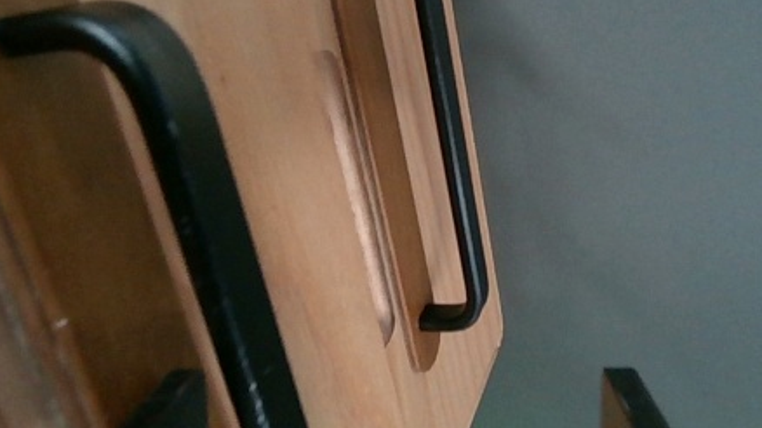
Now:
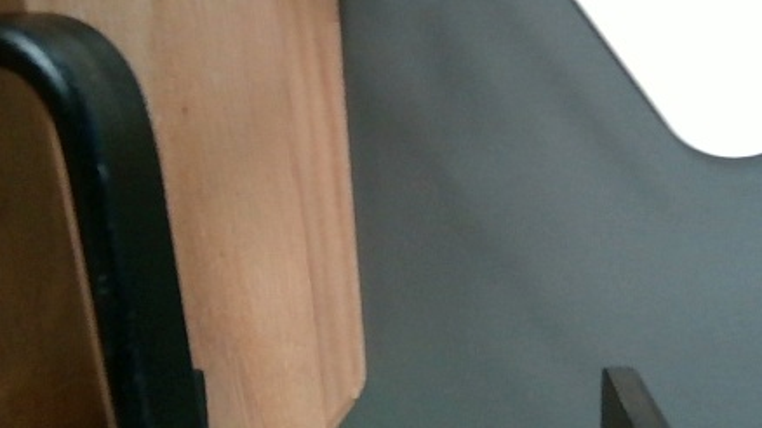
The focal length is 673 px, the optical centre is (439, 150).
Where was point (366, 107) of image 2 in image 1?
[481, 53]
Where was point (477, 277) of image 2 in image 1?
[609, 209]
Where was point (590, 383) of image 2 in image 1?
[733, 300]
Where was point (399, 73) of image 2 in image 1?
[513, 15]
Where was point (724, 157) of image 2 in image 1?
out of view
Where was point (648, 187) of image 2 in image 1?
out of view
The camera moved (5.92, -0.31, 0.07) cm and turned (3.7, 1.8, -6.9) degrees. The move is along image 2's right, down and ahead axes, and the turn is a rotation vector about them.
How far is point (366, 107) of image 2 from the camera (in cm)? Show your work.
Same point in image 1: (481, 53)
Lens distortion: small
Corrected for the turn = (481, 53) rotated by (-3.7, -1.8, 6.9) degrees = (468, 101)
Parallax in x = 468 - 366 = 102 px
Pixels from centre = 468 - 439 = 29 px
Depth = (focal length * move right - pixels from centre * move ahead) / parallax = (673 * 5.92 - 29 * 0.07) / 102 = (3984.16 - 2.03) / 102 = 3982.13 / 102 = 39.0 cm
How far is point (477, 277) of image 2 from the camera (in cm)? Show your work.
Same point in image 1: (609, 209)
Lens distortion: small
Corrected for the turn = (609, 209) rotated by (-3.7, -1.8, 6.9) degrees = (577, 271)
Parallax in x = 577 - 477 = 100 px
Pixels from centre = 577 - 439 = 138 px
Depth = (focal length * move right - pixels from centre * move ahead) / parallax = (673 * 5.92 - 138 * 0.07) / 100 = (3984.16 - 9.66) / 100 = 3974.5 / 100 = 39.7 cm
